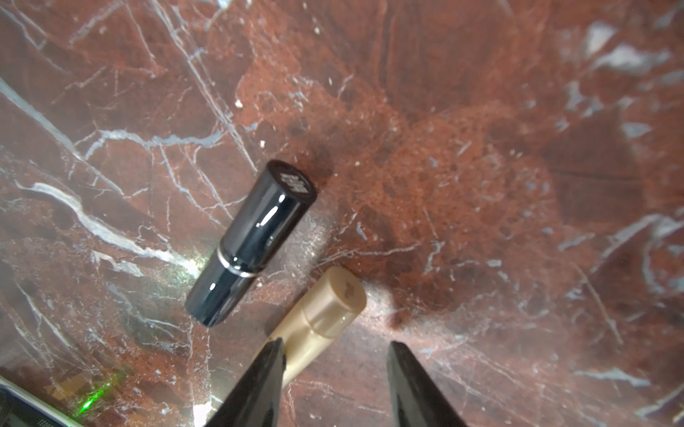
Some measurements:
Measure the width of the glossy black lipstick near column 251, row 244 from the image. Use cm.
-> 1.8 cm
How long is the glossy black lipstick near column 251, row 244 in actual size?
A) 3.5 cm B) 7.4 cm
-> B)
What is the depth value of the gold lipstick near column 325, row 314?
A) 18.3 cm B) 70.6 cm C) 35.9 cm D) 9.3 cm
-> D)
